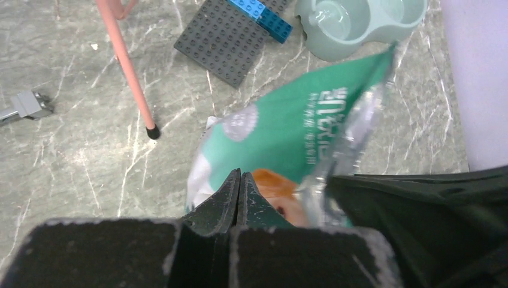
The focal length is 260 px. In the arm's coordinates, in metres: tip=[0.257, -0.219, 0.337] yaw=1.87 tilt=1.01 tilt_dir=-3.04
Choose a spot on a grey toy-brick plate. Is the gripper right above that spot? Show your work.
Grey toy-brick plate: at (221, 40)
Spot straight below the gripper: (195, 172)
Error right in the image ≈ 0.037 m
Error up in the image ≈ 0.235 m
Image right, in the arm's axes = (cos(yaw), sin(yaw)) = (cos(1.87), sin(1.87)) = (-0.295, 0.956)
Image up, in the arm's axes = (-sin(yaw), cos(yaw)) = (-0.956, -0.295)
Move = error right × image right + error up × image up = 0.037 × (-0.295, 0.956) + 0.235 × (-0.956, -0.295) = (-0.236, -0.034) m
Goal = tip + move = (0.257, -0.219) + (-0.236, -0.034) = (0.021, -0.253) m
Length of the move = √((-0.236)² + (-0.034)²) = 0.238 m
Lined up (within 0.02 m)? 0.238 ≥ 0.02, so no
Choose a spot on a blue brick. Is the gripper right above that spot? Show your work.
Blue brick: at (274, 24)
Spot straight below the gripper: (195, 172)
Error right in the image ≈ 0.133 m
Error up in the image ≈ 0.275 m
Image right, in the arm's axes = (cos(yaw), sin(yaw)) = (cos(1.87), sin(1.87)) = (-0.295, 0.956)
Image up, in the arm's axes = (-sin(yaw), cos(yaw)) = (-0.956, -0.295)
Move = error right × image right + error up × image up = 0.133 × (-0.295, 0.956) + 0.275 × (-0.956, -0.295) = (-0.302, 0.046) m
Goal = tip + move = (0.257, -0.219) + (-0.302, 0.046) = (-0.045, -0.173) m
Length of the move = √((-0.302)² + 0.046²) = 0.305 m
Lined up (within 0.02 m)? 0.305 ≥ 0.02, so no
